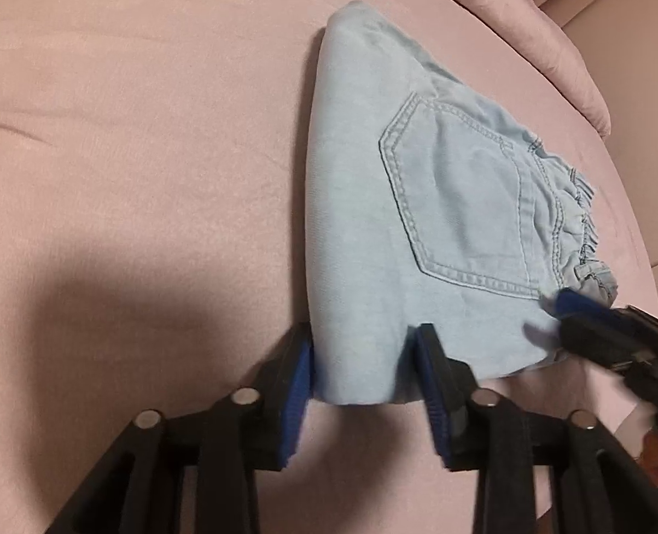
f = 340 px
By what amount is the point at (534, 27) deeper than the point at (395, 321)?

Roughly 31.2 cm farther from the camera.

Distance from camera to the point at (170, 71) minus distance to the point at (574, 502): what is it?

It's 7.5 cm farther away.

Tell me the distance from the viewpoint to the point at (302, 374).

Depth: 9.2 cm.

